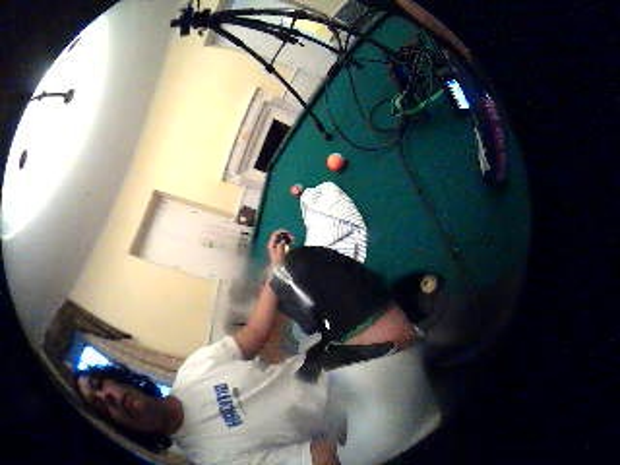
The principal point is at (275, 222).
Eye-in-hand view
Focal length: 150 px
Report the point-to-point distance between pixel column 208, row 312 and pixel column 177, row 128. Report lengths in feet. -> Straight line: 11.9 feet.
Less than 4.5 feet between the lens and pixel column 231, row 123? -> no
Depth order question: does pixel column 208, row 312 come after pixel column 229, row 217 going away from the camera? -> no
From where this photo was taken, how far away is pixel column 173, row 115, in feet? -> It's 7.5 feet away.
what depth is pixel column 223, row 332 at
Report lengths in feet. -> It's about 6.7 feet away.
